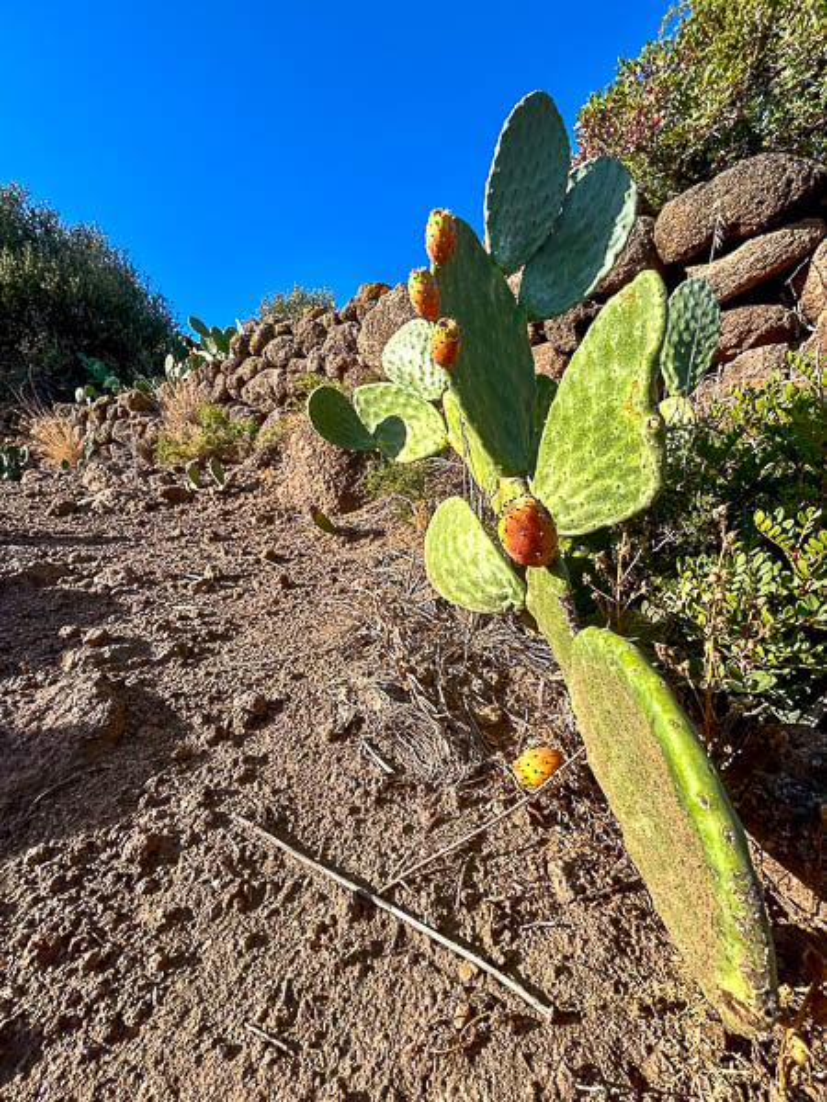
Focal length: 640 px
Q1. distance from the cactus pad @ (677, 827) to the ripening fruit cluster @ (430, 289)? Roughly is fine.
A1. Approx. 0.66 m.

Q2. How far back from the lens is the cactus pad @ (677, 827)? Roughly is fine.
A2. Approx. 0.50 m.

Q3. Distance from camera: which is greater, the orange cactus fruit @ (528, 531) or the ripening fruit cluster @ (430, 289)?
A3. The ripening fruit cluster.

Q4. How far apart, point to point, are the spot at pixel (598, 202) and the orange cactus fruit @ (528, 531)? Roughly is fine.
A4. Approx. 0.79 m.

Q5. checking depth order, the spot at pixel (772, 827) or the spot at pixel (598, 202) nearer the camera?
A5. The spot at pixel (772, 827).

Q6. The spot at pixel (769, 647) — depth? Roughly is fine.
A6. Approx. 0.73 m.

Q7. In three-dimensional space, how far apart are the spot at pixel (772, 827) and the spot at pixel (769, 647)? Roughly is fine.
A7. Approx. 0.19 m.

